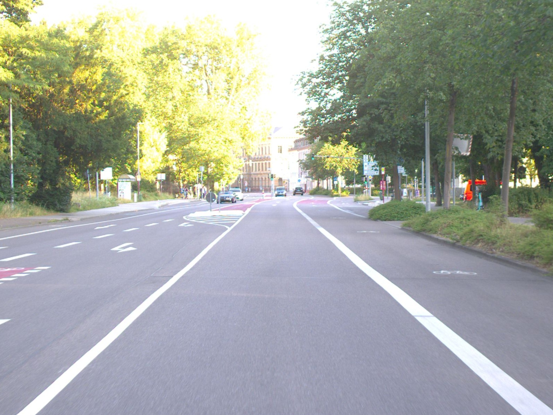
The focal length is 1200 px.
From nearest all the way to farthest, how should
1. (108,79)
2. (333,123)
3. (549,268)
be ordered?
(549,268)
(333,123)
(108,79)

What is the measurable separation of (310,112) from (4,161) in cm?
1718

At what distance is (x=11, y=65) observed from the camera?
62.7 m

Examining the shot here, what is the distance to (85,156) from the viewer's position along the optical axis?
75.8 metres

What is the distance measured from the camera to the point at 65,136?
71.3 metres

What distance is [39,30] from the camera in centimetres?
6194

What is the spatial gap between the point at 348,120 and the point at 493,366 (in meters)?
49.1

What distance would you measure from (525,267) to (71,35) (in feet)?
144

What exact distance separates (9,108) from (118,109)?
842 cm

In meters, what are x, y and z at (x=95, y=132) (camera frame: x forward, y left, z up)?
(71.15, 10.72, 4.41)

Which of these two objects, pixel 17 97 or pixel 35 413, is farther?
pixel 17 97

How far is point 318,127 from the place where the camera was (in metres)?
59.8

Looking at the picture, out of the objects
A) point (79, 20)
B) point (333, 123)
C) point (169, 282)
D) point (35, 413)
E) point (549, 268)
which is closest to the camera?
point (35, 413)

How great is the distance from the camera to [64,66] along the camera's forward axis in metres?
63.4

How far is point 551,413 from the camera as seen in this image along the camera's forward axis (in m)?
8.02

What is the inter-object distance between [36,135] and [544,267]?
49106 millimetres

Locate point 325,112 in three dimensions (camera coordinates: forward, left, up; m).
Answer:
(58.92, -2.42, 4.65)

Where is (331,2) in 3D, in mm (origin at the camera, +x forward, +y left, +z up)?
(59052, -2714, 10035)

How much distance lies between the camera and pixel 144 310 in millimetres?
14143

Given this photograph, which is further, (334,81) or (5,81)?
(5,81)

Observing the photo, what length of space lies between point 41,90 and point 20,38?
9862 millimetres

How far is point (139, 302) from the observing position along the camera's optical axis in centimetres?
1507

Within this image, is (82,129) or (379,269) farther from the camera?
(82,129)
